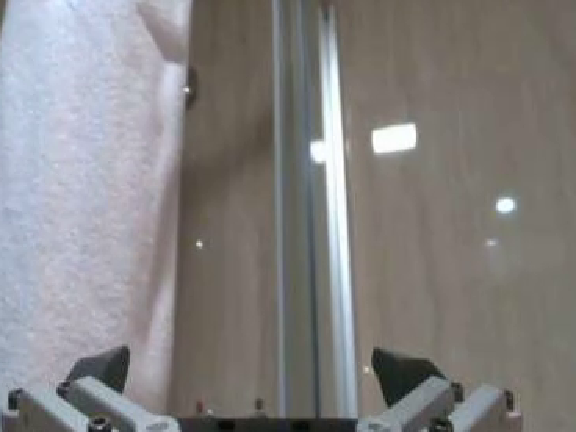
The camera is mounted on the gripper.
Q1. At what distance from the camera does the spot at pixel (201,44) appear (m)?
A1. That's 1.418m.

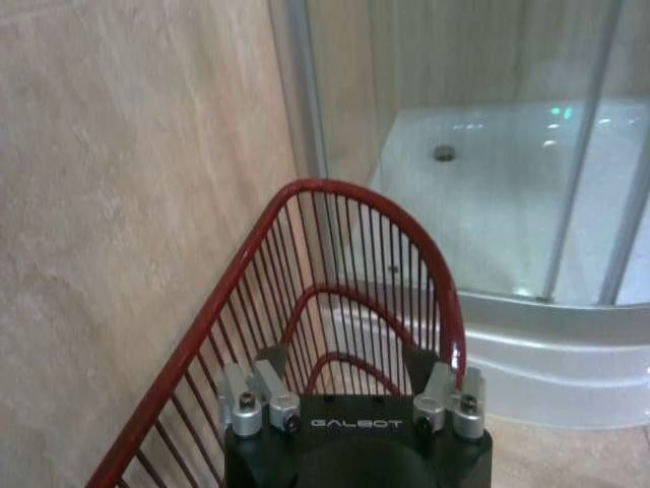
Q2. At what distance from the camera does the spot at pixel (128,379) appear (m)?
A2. That's 0.239m.

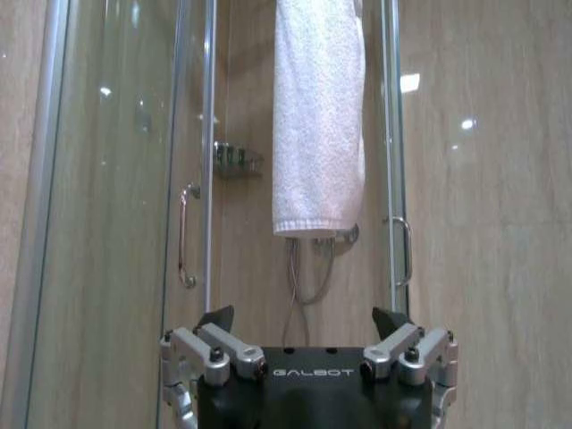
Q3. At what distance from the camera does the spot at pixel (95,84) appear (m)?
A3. That's 0.680m.

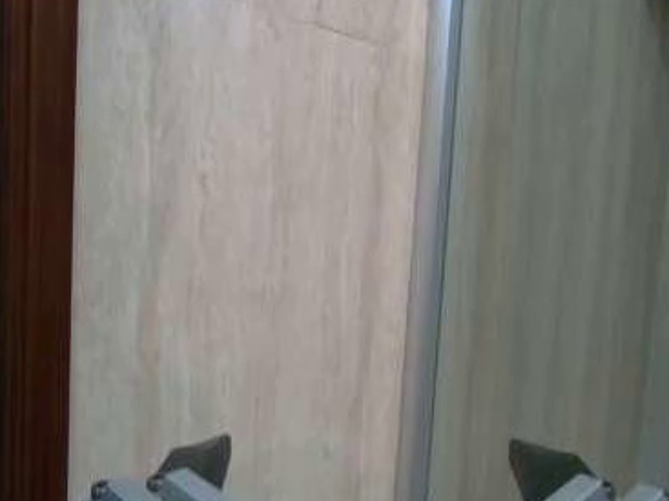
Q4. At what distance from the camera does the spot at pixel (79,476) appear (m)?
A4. That's 0.589m.

